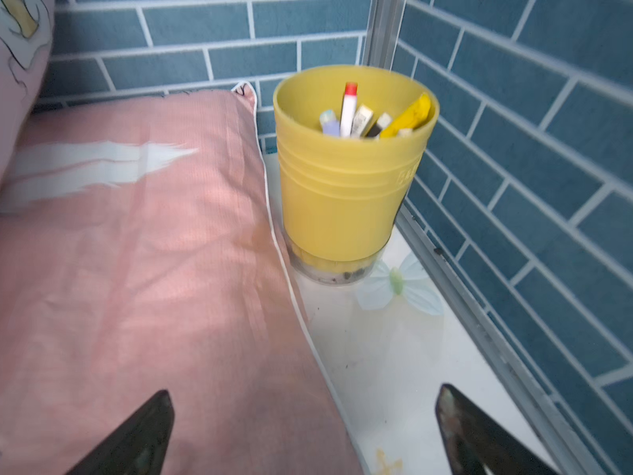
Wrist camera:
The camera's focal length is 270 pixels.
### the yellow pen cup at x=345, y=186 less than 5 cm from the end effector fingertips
No.

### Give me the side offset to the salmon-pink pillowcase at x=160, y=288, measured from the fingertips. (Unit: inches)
Left by 3.5 in.

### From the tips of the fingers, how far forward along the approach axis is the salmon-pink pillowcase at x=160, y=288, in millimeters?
81 mm.

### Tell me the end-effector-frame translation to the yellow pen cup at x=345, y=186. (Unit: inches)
Right by 1.3 in, up by 1.5 in, forward by 4.5 in.

